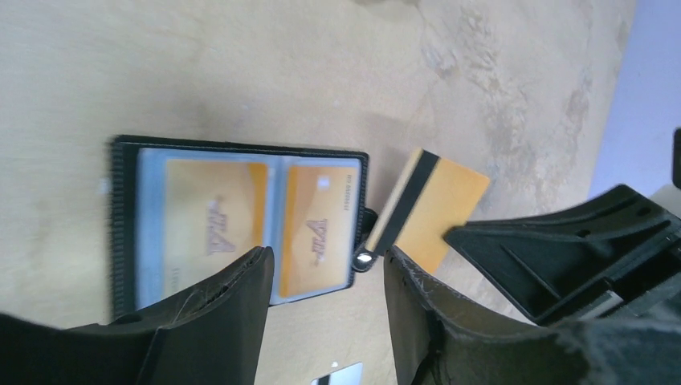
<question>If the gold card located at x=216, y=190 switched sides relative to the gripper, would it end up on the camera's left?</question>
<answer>no</answer>
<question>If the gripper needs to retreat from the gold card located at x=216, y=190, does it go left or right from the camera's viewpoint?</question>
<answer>right</answer>
